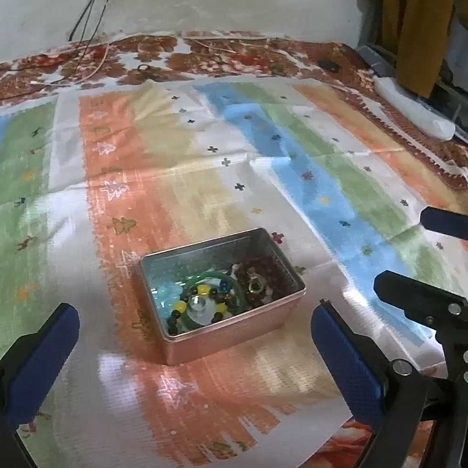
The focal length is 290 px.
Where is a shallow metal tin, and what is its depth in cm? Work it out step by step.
Position in the image: (175, 263)
Endpoints: (209, 239), (241, 342)
Apparent size = sqrt((241 - 209)^2 + (342 - 239)^2) = 108 px
Actual size: about 10.7 cm
Distance from the camera = focal length * actual size / apparent size = 290 * 10.7 / 108 = 28.7 cm
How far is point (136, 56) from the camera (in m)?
0.820
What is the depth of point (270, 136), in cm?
55.4
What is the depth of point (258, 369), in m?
0.251
